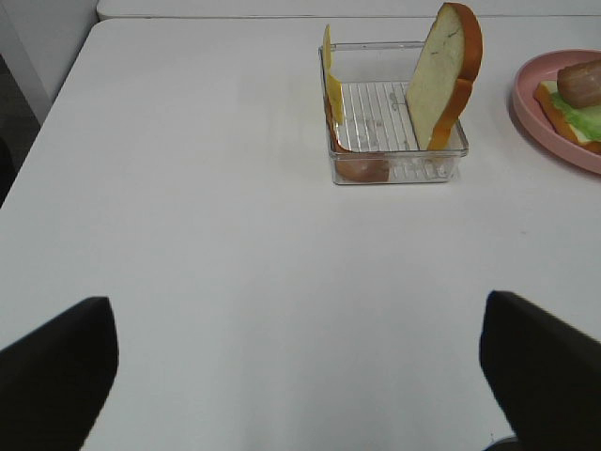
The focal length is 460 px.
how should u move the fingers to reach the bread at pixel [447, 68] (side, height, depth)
Right: 0.148 m, up: 0.036 m and forward: 0.360 m.
